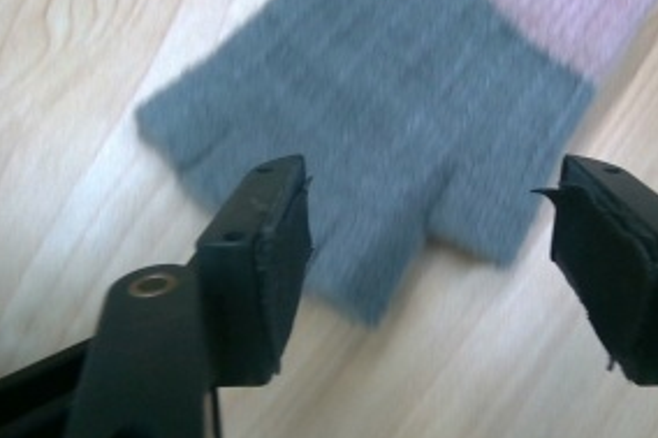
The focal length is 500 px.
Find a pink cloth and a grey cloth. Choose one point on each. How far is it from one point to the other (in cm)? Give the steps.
Pink cloth: at (578, 12), depth ≈ 18.5 cm
Grey cloth: at (378, 77), depth ≈ 16.9 cm
Difference across the image ≈ 7.8 cm
Depth difference = 18.5 − 16.9 = 1.6 cm
Total distance = √(difference across the image² + depth difference²) = √(7.8² + 1.6²) = 8.0 cm
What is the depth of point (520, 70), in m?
0.179
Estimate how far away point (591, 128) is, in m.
0.179
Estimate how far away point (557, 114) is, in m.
0.178
